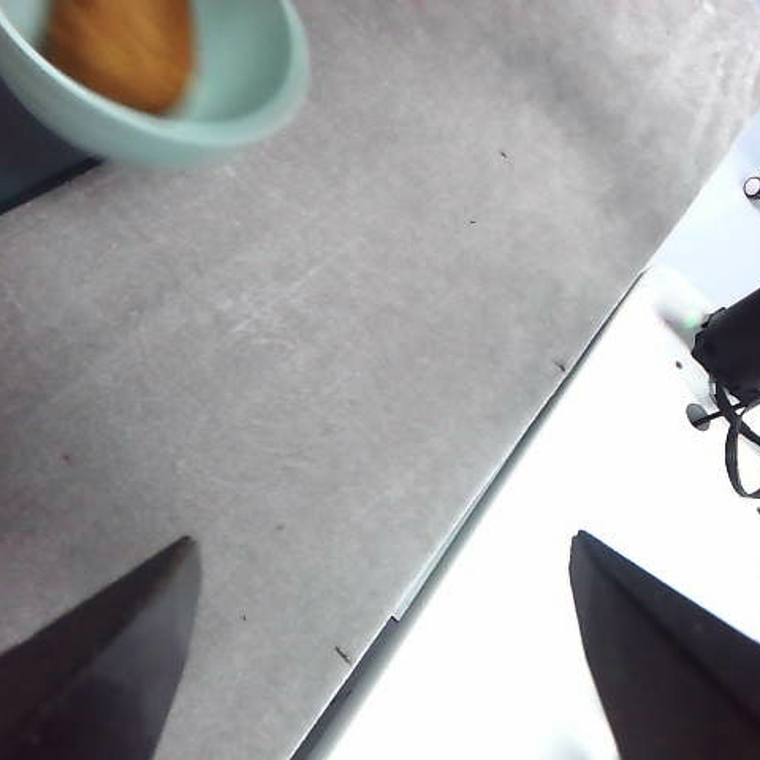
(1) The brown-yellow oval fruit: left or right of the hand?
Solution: Relative to my fingers, the brown-yellow oval fruit is on my left.
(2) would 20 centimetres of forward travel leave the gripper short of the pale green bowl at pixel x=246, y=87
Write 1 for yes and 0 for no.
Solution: 1
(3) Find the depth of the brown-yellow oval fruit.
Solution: Measured from the camera, the brown-yellow oval fruit is 32.5 centimetres away.
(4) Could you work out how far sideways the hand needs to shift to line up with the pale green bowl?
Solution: The left/right gap between the gripper fingers and the pale green bowl measures 7.2 centimetres left.
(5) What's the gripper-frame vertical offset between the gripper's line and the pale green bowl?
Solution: Relative to where the jaws point in the wrist view, the pale green bowl is 8.2 centimetres up.
